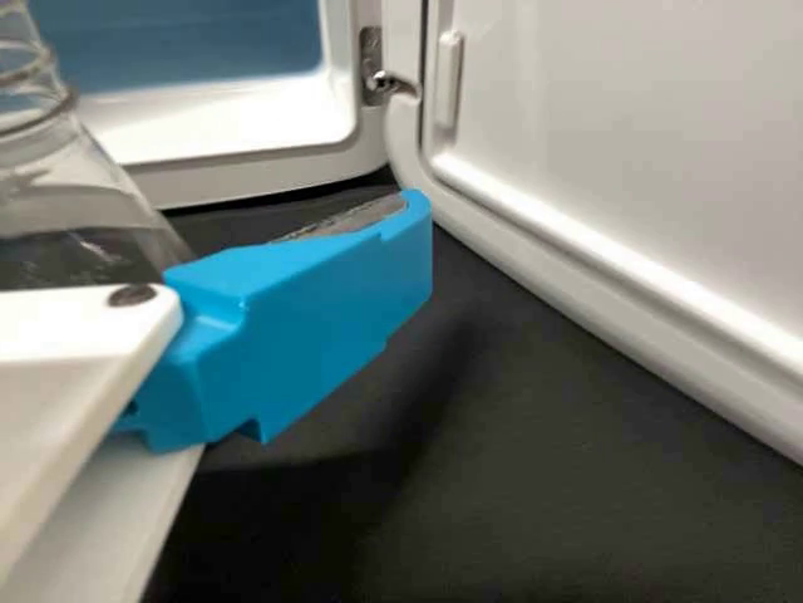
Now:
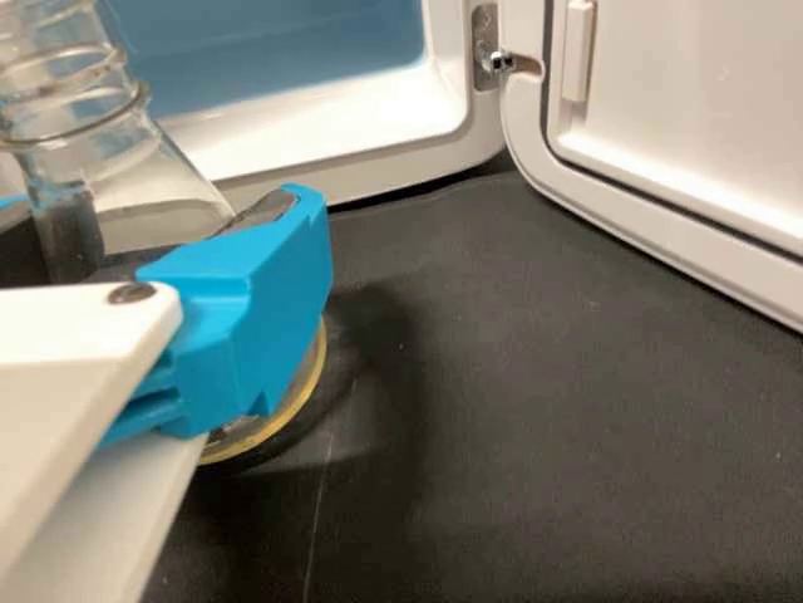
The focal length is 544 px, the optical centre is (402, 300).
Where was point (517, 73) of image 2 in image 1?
[398, 94]
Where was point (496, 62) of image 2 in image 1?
[380, 81]
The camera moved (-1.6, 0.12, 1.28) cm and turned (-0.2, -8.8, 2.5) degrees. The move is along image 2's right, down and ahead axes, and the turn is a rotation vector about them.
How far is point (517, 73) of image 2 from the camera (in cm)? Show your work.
In image 1: (398, 94)
Lens distortion: small
Without the rotation = (398, 94) rotated by (0.2, 8.8, -2.5) degrees = (473, 88)
Shift in x = 473 − 517 = -44 px
Pixels from centre = 473 − 402 = 71 px
Depth = (focal length × move right − pixels from centre × move ahead) / shift = (544 × (-1.6) − 71 × 1.28) / (-44) = (-870.4 − 90.88) / (-44) = -961.28 / (-44) = 21.8 cm
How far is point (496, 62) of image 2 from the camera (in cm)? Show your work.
In image 1: (380, 81)
Lens distortion: small
Without the rotation = (380, 81) rotated by (0.2, 8.8, -2.5) degrees = (454, 77)
Shift in x = 454 − 496 = -42 px
Pixels from centre = 454 − 402 = 52 px
Depth = (focal length × move right − pixels from centre × move ahead) / shift = (544 × (-1.6) − 52 × 1.28) / (-42) = (-870.4 − 66.56) / (-42) = -936.96 / (-42) = 22.3 cm
